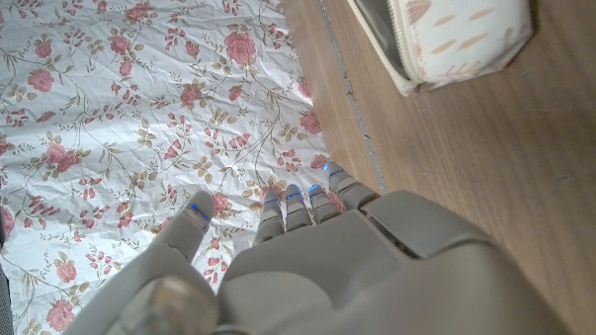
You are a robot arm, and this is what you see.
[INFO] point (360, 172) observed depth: 36.4 centimetres
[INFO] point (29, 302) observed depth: 48.1 centimetres
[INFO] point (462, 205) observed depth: 16.4 centimetres
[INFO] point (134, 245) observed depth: 49.0 centimetres
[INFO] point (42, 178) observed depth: 53.2 centimetres
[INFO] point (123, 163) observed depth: 54.9 centimetres
